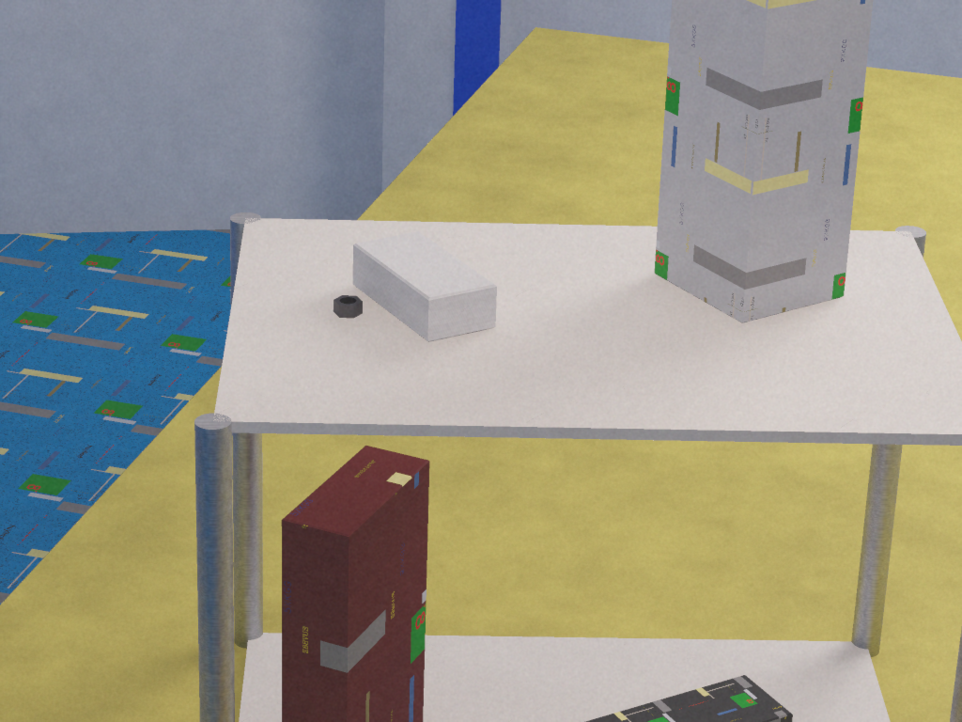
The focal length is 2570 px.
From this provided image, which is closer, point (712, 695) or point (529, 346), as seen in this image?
point (529, 346)

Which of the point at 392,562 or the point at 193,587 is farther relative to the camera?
the point at 193,587

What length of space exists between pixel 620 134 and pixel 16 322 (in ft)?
4.639

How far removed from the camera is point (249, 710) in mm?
1432

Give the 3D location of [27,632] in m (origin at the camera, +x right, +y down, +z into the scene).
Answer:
(-0.266, 0.159, 1.511)

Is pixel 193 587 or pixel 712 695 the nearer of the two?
pixel 712 695

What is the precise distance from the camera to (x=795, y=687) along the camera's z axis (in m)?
1.471

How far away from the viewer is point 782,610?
5.120ft

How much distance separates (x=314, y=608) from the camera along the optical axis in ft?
4.283

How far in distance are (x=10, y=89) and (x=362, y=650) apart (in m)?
2.506

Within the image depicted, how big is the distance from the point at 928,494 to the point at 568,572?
27.0 cm

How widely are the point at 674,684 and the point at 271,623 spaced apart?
244mm

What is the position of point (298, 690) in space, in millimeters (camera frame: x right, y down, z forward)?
(-94, 170, 1330)

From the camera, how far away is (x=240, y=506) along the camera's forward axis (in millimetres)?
1463

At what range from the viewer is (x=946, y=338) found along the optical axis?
50.42 inches

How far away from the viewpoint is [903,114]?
2392 mm

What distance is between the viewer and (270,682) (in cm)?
145.8
